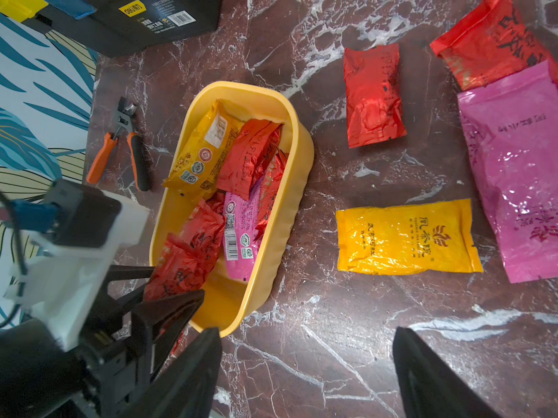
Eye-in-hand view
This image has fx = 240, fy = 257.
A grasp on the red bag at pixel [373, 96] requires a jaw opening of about 2 in.
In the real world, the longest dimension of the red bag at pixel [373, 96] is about 4 in.
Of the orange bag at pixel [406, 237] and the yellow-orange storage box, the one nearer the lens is the orange bag.
